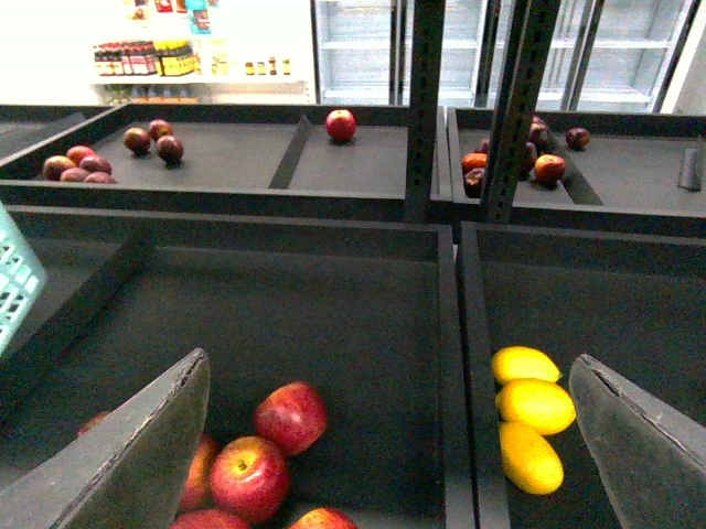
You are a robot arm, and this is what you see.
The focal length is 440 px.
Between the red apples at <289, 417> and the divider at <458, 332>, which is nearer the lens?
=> the red apples
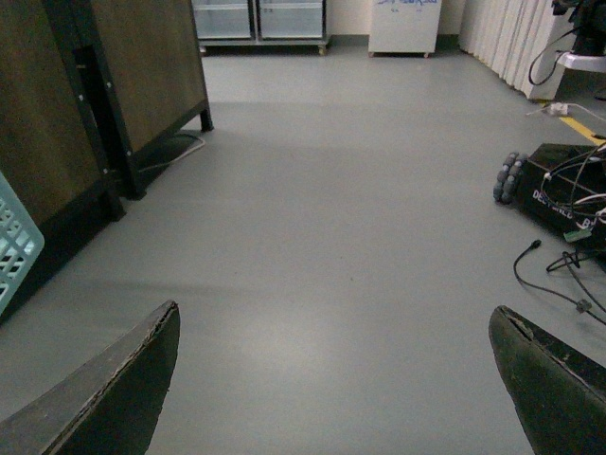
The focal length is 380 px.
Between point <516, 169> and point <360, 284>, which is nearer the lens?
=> point <360, 284>
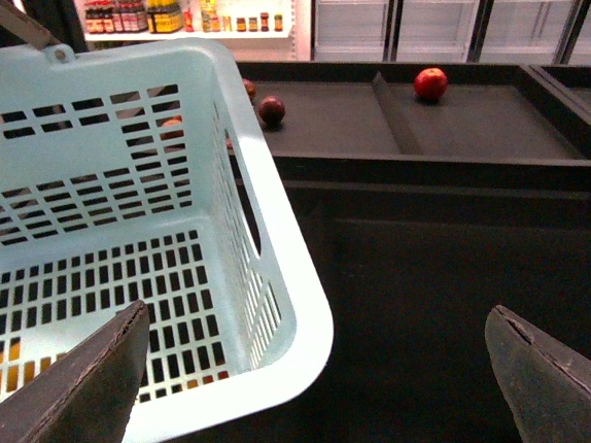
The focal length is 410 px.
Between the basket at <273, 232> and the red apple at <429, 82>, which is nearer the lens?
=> the basket
